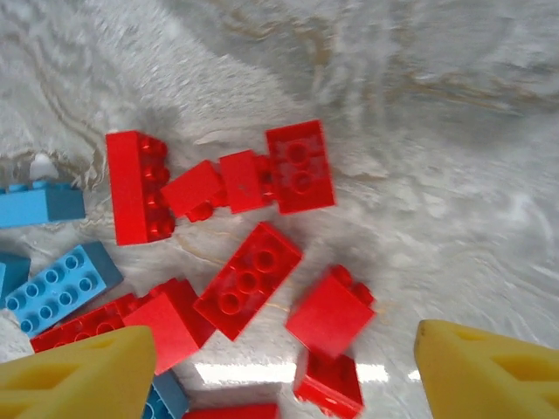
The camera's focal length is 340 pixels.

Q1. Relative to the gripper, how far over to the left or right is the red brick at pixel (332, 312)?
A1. right 2.6 cm

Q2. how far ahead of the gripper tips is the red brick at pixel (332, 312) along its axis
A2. 6.9 cm

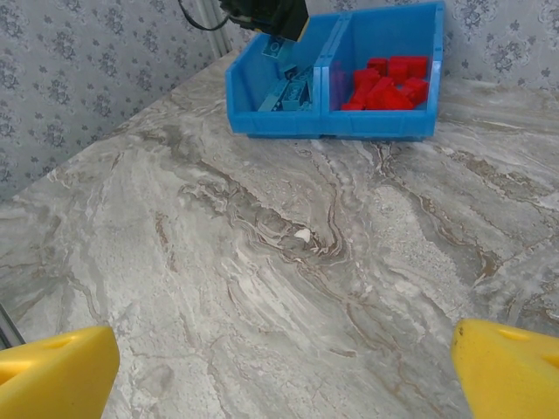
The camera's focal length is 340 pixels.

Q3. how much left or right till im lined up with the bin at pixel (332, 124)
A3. right 7.5 cm

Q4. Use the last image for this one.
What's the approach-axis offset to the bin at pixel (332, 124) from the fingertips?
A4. 42.7 cm

